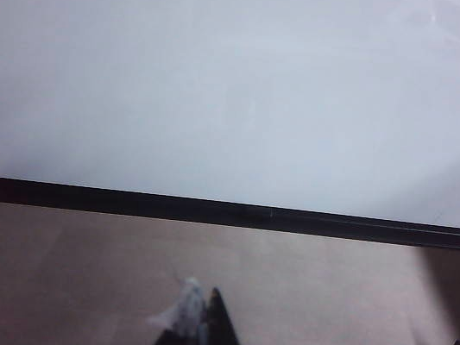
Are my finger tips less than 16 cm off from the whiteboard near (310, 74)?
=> No
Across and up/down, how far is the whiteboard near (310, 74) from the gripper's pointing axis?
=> Right 7.5 cm, down 4.8 cm
